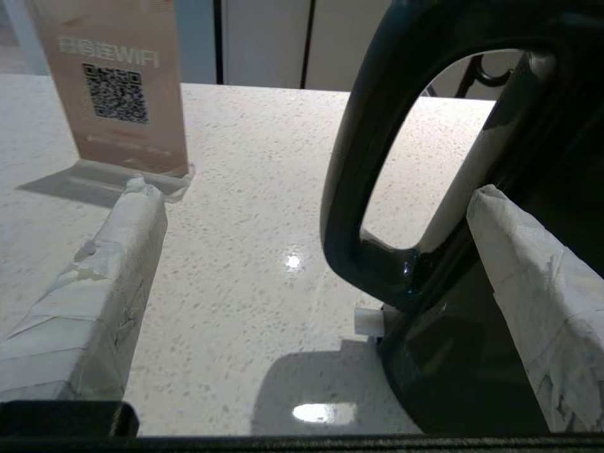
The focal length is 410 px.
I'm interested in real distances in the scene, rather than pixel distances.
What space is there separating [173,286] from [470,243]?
0.639ft

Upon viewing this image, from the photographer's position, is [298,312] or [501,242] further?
[298,312]

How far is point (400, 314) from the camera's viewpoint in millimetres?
220

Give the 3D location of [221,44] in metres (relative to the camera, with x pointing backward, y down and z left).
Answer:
(-1.529, -0.688, 0.308)

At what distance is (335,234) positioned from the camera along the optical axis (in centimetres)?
17.9

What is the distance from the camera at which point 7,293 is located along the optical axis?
25.7cm

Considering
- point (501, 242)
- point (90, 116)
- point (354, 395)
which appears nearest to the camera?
point (501, 242)

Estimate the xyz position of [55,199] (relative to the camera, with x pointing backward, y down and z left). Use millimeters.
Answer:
(-318, -22, 199)

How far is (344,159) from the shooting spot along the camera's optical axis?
15.5cm

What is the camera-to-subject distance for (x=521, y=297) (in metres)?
0.097

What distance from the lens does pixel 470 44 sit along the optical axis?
4.71 inches

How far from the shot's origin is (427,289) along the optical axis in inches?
7.58

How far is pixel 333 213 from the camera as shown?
6.82 inches

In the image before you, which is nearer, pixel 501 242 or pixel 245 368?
pixel 501 242

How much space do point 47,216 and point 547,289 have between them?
330 millimetres

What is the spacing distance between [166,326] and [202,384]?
45 mm

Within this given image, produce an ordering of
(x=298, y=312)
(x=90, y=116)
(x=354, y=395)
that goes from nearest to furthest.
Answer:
(x=354, y=395) < (x=298, y=312) < (x=90, y=116)

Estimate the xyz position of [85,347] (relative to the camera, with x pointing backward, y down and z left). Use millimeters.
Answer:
(-69, 21, 37)

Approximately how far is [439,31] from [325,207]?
81 millimetres

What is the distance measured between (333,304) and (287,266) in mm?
44

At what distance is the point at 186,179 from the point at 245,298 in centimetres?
12.7

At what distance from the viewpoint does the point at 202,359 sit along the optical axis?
245 mm
